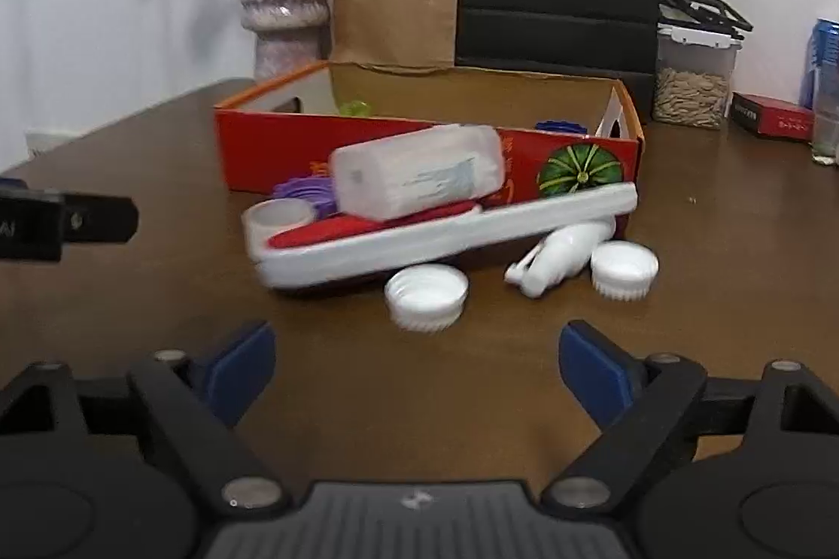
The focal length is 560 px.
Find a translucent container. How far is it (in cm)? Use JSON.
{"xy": [390, 177], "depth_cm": 30.1}
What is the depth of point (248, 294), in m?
0.312
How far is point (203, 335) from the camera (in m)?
0.274
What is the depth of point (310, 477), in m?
0.194
